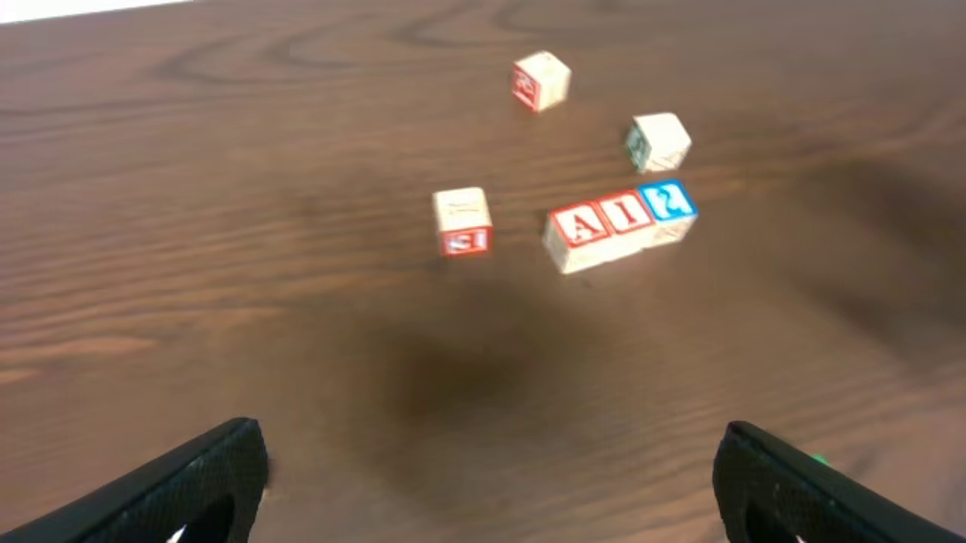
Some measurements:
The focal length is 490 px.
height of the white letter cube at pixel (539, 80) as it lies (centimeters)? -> 3.1 cm
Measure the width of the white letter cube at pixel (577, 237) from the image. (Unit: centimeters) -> 4.0 cm
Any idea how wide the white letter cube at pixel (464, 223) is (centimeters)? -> 3.3 cm
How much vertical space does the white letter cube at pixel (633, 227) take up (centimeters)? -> 3.0 cm
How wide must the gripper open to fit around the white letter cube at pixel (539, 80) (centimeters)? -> 4.4 cm
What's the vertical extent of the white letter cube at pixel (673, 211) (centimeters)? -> 3.1 cm
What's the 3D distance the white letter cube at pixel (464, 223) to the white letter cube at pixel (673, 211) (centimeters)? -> 13.2 cm
